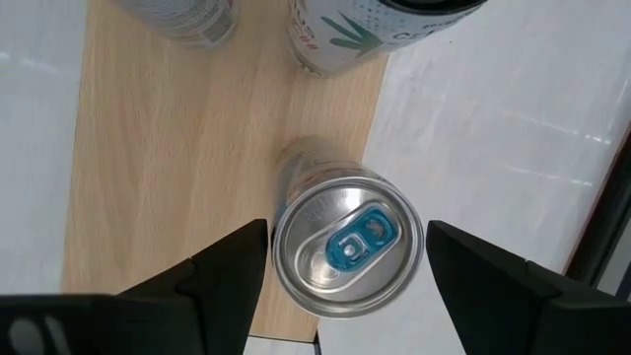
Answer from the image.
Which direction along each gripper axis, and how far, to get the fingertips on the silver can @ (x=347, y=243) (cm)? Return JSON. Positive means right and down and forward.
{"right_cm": -0.1, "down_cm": 0.2, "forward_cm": -0.3}
